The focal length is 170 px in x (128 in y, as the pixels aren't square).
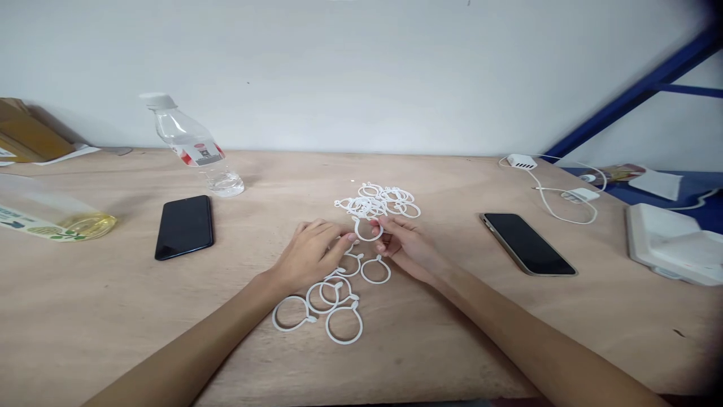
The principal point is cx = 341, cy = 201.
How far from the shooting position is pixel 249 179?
1.402 feet

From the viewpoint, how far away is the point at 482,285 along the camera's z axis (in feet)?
0.66

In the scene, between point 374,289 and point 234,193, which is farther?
point 234,193

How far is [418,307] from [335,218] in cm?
21.3

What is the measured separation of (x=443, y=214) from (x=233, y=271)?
1.308 feet

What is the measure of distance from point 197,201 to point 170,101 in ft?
0.92

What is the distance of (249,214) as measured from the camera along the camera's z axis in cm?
34.5

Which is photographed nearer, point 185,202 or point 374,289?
point 374,289

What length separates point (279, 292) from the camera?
201mm

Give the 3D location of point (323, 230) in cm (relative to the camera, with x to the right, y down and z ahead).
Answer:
(-2.5, 5.2, 24.0)

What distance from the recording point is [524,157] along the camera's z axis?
0.54m

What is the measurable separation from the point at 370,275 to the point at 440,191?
311mm

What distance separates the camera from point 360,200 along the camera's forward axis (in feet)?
1.15

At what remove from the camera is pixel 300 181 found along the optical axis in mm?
431

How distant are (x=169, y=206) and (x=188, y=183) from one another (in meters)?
0.09

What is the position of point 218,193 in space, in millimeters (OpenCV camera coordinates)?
(-269, -24, 380)

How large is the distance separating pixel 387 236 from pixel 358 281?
9.4 centimetres

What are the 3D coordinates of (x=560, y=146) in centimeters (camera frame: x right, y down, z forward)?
(70.0, -23.3, 56.0)

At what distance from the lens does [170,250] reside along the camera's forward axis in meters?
0.42

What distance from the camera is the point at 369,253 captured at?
11.09 inches
